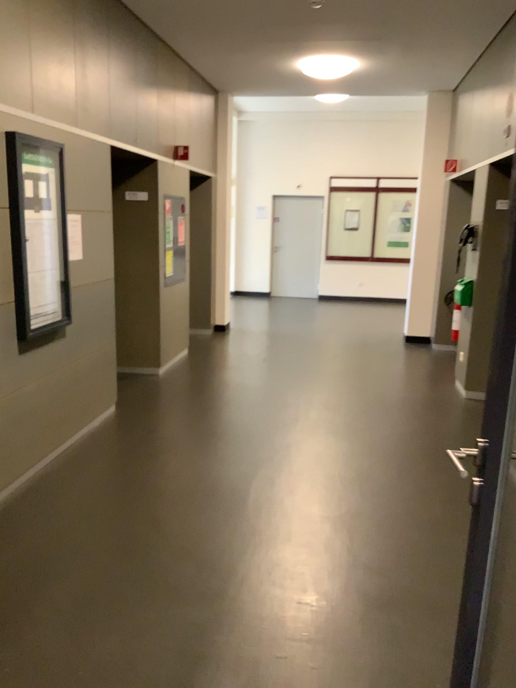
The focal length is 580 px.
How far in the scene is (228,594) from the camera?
245cm

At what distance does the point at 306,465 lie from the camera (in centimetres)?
376

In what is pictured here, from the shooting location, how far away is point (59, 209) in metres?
3.52

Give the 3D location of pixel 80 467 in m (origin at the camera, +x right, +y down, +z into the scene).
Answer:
(-1.11, 0.83, 3.64)

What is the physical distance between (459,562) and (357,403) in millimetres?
2169

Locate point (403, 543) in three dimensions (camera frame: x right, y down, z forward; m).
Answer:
(0.73, 1.04, 2.90)

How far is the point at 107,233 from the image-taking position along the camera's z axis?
447cm

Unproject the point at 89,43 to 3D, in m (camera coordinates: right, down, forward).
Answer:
(-1.13, -1.97, 3.88)

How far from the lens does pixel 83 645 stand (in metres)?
2.13

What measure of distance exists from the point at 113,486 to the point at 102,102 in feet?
8.85

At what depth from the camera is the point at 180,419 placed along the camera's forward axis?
4.52 metres

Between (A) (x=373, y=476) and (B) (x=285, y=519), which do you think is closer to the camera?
(B) (x=285, y=519)

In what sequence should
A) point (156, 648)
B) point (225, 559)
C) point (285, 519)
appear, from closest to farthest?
point (156, 648) < point (225, 559) < point (285, 519)

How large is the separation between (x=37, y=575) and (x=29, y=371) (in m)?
1.26

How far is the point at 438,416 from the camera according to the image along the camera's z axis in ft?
15.2

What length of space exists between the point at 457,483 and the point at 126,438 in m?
2.26

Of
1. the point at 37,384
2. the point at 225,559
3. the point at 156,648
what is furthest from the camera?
the point at 37,384

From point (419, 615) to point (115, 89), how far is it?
396 cm

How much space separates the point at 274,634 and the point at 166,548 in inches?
29.7

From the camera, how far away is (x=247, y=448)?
4.00m

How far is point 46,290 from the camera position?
11.3 ft

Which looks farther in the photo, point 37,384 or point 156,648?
point 37,384
